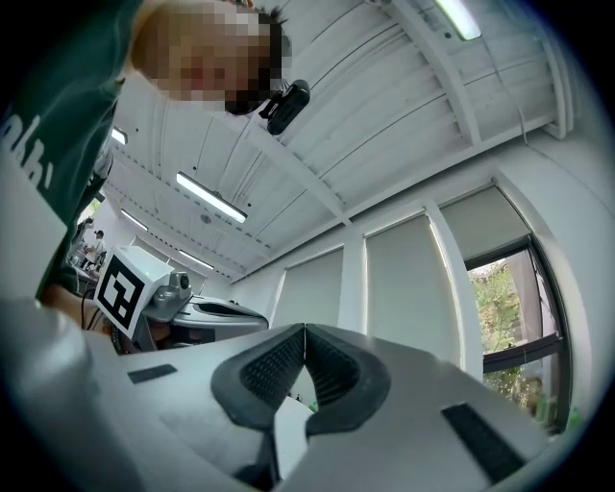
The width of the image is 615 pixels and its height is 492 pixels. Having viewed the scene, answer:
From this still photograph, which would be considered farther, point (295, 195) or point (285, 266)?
point (285, 266)

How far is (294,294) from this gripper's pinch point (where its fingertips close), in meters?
2.167

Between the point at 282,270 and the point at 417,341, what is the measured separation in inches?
87.49

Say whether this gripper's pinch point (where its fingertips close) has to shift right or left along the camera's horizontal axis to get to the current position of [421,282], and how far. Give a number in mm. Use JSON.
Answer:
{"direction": "right", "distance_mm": 957}

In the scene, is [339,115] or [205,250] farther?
[205,250]

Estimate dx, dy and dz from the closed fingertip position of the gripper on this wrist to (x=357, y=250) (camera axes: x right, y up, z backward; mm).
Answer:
(581, 42, -1446)

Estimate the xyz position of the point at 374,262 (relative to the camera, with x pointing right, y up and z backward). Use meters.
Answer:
(0.730, -0.144, -1.465)

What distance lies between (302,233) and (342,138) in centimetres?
148.8

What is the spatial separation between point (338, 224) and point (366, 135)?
1.178 metres

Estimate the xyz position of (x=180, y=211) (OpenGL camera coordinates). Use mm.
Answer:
(-2559, 765, -2368)

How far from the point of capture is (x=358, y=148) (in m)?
1.218

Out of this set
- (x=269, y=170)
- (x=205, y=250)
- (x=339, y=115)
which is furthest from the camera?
(x=205, y=250)

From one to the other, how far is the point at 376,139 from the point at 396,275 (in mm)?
1297

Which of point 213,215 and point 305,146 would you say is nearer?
point 305,146

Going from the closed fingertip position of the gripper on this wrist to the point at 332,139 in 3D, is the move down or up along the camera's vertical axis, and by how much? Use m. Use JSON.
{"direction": "up", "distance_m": 1.120}

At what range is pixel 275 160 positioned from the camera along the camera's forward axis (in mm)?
1292

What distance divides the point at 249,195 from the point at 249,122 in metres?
1.000

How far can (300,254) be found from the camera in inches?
95.28

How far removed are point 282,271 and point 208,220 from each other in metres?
1.517

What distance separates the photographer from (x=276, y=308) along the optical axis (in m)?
2.326

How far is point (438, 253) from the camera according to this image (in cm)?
97.8

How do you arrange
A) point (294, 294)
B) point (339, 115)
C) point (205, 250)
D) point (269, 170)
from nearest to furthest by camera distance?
point (339, 115), point (269, 170), point (294, 294), point (205, 250)

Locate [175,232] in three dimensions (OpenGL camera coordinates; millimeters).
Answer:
(-3366, 448, -2993)

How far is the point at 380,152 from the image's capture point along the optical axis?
1.195m

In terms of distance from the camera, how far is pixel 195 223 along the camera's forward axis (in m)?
2.574

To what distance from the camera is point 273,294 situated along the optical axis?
2426 mm

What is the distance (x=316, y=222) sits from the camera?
2131mm
